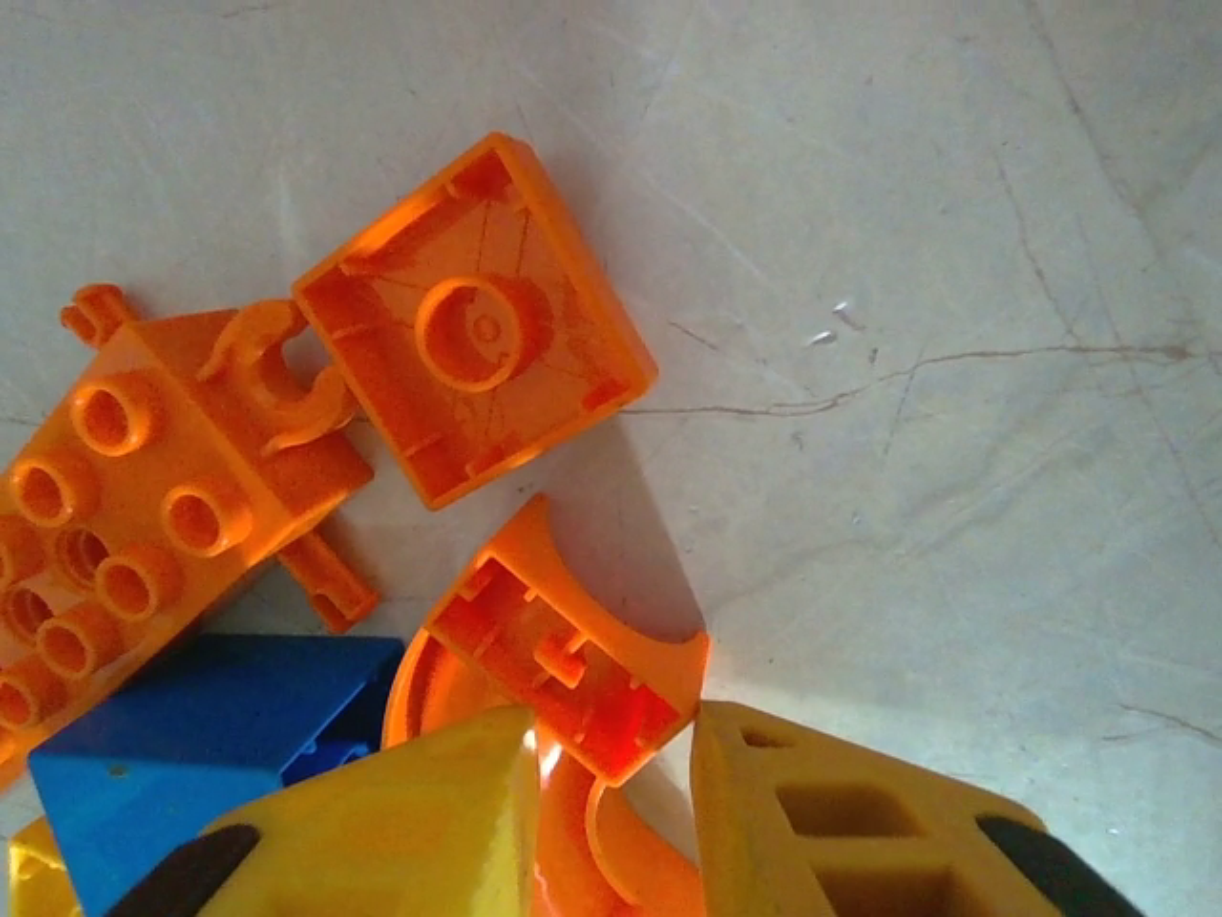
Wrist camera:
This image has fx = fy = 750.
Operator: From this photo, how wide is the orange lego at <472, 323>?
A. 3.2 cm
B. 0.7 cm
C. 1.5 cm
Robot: A
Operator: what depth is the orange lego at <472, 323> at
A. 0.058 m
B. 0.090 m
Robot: B
